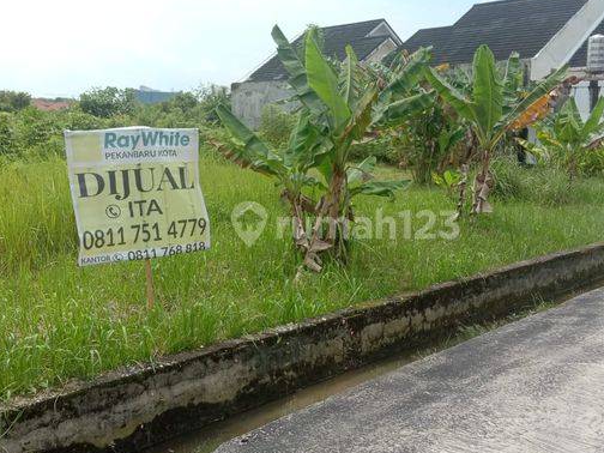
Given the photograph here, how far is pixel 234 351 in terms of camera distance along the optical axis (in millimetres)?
3943

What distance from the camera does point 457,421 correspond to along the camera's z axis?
3.67m

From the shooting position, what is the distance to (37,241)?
5.58 m

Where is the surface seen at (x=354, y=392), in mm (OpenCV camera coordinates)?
(345, 1091, 4178)

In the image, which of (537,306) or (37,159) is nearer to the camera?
(537,306)

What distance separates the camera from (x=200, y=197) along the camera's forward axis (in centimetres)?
440

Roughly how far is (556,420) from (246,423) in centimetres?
184

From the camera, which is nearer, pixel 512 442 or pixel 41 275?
pixel 512 442

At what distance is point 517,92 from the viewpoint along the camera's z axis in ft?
30.4

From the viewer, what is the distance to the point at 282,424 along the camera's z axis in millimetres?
3734

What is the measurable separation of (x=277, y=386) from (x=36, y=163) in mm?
6506

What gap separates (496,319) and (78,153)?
4.07 metres

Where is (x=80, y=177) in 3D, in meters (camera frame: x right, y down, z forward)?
(-1.32, -0.29, 3.92)

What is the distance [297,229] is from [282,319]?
123 cm

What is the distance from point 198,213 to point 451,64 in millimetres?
20442

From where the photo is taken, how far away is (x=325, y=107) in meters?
5.44

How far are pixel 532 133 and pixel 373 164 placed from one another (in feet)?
42.3

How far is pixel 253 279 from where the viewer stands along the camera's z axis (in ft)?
16.7

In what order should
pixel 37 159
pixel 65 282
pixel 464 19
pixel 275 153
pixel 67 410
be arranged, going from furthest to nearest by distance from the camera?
pixel 464 19 > pixel 37 159 > pixel 275 153 > pixel 65 282 > pixel 67 410

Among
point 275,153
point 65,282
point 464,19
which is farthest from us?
point 464,19

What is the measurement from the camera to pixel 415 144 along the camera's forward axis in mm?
11366

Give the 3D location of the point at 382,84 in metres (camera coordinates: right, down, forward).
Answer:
(1.16, -2.03, 9.04)

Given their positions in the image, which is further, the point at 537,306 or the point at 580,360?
the point at 537,306
